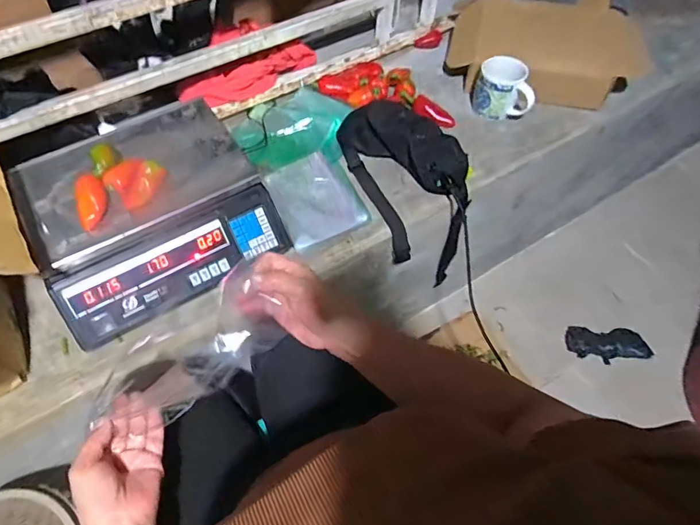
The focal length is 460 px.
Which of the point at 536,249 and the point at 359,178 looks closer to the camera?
the point at 359,178

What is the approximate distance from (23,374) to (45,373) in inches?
1.01

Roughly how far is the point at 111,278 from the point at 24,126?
0.985ft

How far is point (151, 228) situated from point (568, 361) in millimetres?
966

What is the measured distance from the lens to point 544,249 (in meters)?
1.21

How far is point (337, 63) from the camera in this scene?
0.97 metres

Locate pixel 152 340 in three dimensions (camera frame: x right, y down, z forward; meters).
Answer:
(-0.284, 0.113, 0.635)

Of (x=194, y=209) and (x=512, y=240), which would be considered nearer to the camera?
(x=194, y=209)

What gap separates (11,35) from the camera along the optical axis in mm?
595

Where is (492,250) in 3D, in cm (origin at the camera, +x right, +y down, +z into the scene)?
(34.0, -2.8, 114.4)

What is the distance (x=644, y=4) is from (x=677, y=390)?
0.98m

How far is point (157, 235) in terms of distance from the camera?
0.63 metres

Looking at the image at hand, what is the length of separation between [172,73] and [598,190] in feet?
3.50

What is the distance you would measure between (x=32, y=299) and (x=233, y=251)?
1.022 ft

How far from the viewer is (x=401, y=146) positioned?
2.596 feet

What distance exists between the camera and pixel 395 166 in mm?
824

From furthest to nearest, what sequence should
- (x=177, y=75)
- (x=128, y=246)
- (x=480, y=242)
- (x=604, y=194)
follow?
(x=604, y=194) > (x=480, y=242) > (x=177, y=75) > (x=128, y=246)

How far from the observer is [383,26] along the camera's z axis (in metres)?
0.98

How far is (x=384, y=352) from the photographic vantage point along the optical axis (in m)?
0.46

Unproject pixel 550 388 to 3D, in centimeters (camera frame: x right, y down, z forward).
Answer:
(44.9, 28.6, 108.9)

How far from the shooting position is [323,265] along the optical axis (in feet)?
2.39

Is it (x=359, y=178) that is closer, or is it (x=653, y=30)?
(x=359, y=178)

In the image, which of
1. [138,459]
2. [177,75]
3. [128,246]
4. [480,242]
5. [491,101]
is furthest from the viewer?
[480,242]
